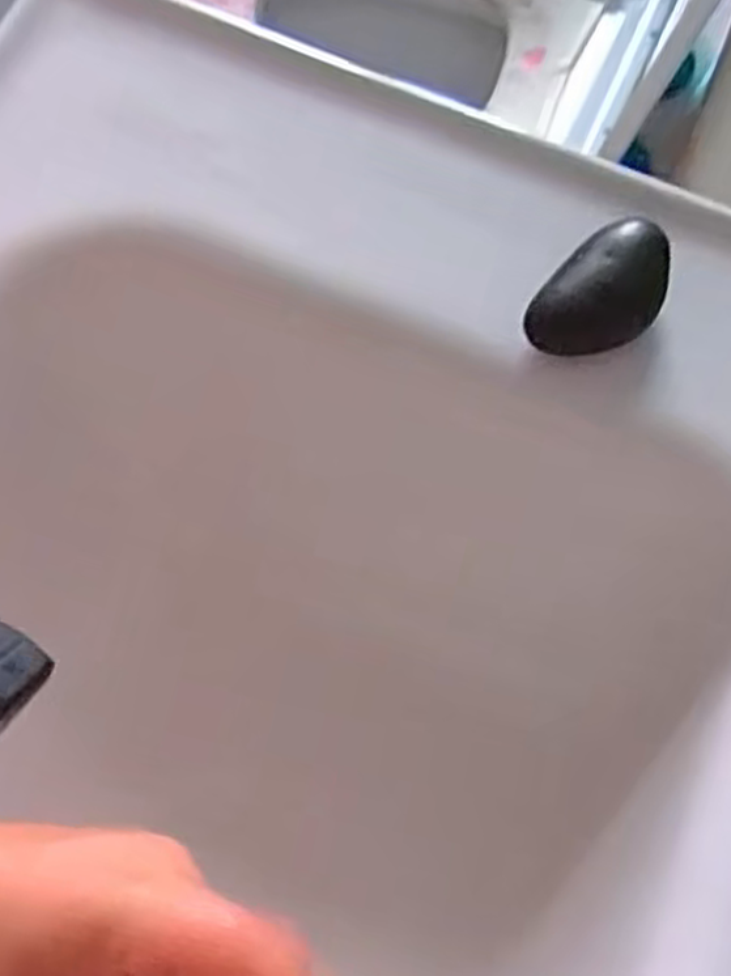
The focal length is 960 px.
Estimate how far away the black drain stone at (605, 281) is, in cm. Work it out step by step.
Opposite edges: (537, 352), (662, 228)
Physical size ≈ 6.5 cm
Apparent size = √((662 - 537)² + (352 - 228)²) = 176 px
Depth = focal length × physical size / apparent size = 960 × 6.5 / 176 = 35.5 cm
